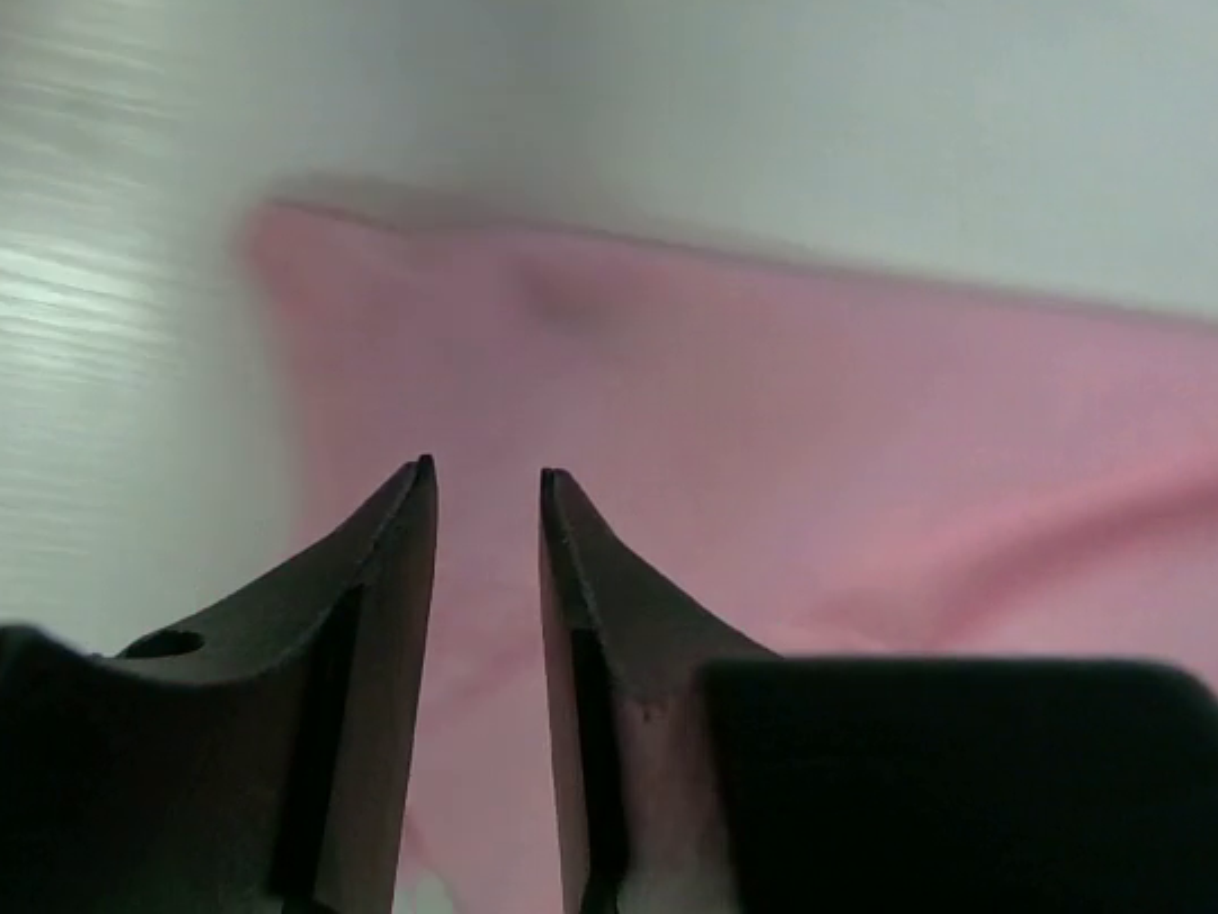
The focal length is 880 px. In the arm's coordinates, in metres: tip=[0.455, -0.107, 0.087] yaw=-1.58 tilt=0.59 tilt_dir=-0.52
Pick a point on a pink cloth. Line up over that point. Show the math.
Pink cloth: pixel (818, 444)
Going straight down, the gripper lands at: (408, 349)
Error right in the image ≈ 0.119 m
Error up in the image ≈ -0.040 m
Image right, in the arm's axes = (cos(yaw), sin(yaw)) = (cos(-1.58), sin(-1.58)) = (-0.009, -1.000)
Image up, in the arm's axes = (-sin(yaw), cos(yaw)) = (1.000, -0.009)
Move = error right × image right + error up × image up = 0.119 × (-0.009, -1.000) + (-0.040) × (1.000, -0.009) = (-0.041, -0.119) m
Target = tip + move = (0.455, -0.107) + (-0.041, -0.119) = (0.414, -0.226) m
Length of the move = √((-0.041)² + (-0.119)²) = 0.126 m
Lined up before the move (within 0.02 m)? 0.126 ≥ 0.02, so no
